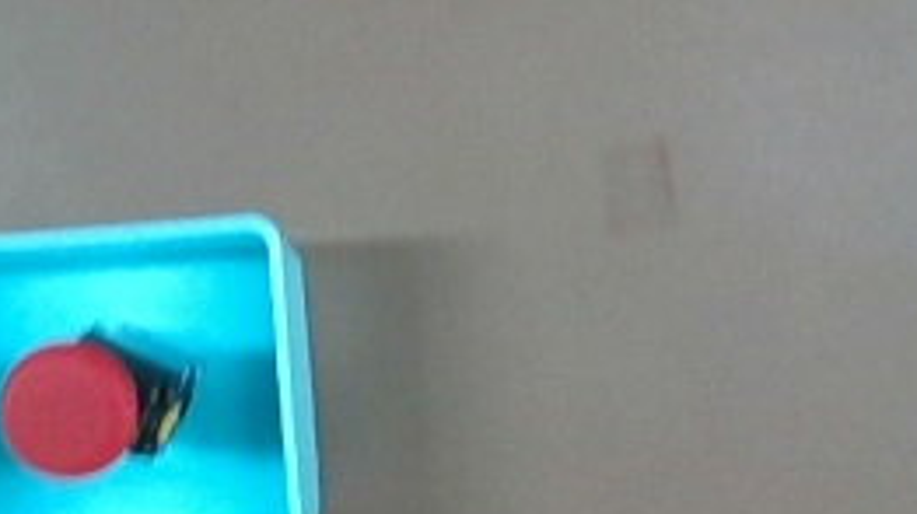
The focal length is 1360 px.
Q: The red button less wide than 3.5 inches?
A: yes
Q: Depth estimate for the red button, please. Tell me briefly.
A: Around 14.6 inches.
